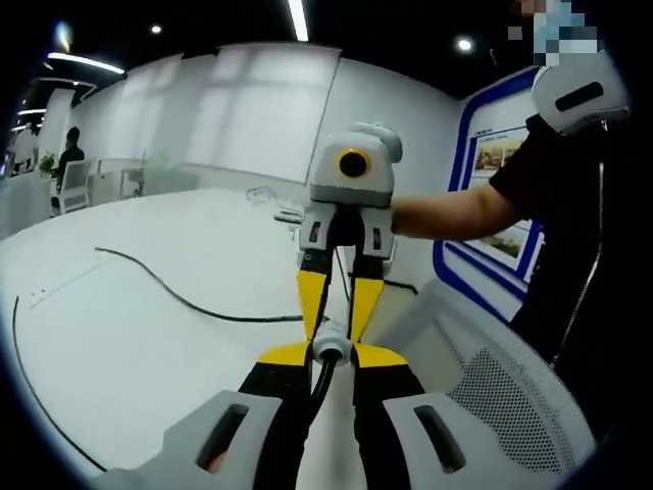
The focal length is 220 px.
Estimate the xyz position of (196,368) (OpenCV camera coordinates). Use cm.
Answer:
(-16.7, 15.2, 20.1)

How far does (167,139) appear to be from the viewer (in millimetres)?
2120

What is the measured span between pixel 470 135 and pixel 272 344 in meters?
2.59

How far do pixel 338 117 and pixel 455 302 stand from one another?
2.45m

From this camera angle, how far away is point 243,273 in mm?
476

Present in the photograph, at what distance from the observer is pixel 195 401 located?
0.511 ft

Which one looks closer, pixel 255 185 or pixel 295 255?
pixel 295 255

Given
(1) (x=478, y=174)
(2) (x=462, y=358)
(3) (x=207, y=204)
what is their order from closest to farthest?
(2) (x=462, y=358) < (3) (x=207, y=204) < (1) (x=478, y=174)

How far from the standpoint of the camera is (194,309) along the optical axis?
30.2 cm

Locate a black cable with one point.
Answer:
(323,386)

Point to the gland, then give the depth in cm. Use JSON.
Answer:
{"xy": [332, 346], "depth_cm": 11.1}

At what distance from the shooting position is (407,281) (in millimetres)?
2515

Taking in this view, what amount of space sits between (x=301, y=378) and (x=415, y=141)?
104.21 inches

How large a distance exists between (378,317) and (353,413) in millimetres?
1723

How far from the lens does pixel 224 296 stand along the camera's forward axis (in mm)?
367

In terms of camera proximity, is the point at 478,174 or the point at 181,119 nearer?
the point at 478,174

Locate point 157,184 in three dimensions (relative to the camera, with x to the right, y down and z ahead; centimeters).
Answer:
(-126.4, -45.8, 116.0)

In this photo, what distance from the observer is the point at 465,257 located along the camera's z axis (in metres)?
1.68

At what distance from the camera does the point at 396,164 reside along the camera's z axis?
2250mm
